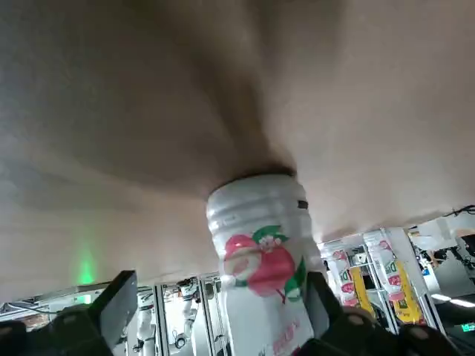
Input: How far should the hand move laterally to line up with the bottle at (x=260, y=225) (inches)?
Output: Right 0.8 inches.
